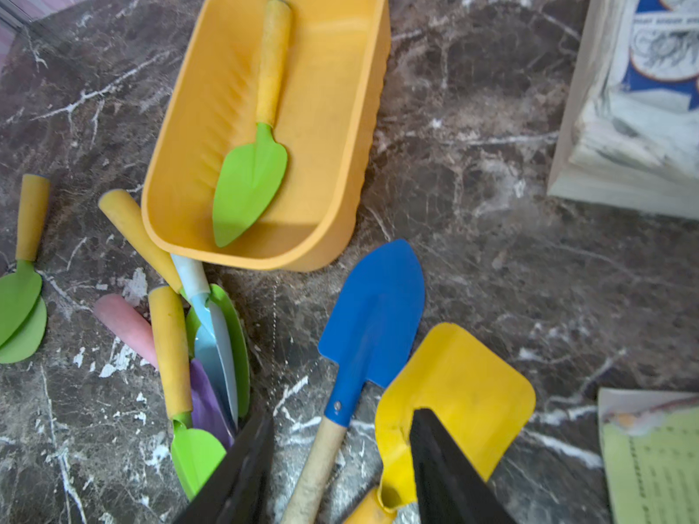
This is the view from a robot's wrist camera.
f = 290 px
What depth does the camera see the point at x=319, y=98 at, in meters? 0.265 meters.
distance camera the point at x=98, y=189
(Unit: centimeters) 34.1 centimeters.
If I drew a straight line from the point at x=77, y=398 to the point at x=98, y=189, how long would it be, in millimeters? 220 millimeters.
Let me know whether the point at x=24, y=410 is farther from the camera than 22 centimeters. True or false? True.
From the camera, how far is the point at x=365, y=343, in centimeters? 20.4 centimeters.
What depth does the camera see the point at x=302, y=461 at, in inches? 8.1 inches.
